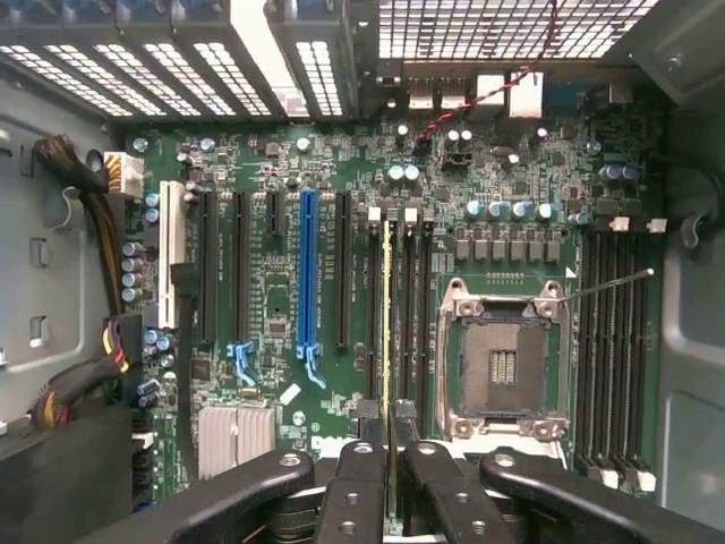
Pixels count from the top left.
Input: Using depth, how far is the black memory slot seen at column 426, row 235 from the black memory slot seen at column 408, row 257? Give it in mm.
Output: 17 mm
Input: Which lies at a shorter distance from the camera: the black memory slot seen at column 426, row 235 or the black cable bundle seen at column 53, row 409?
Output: the black cable bundle
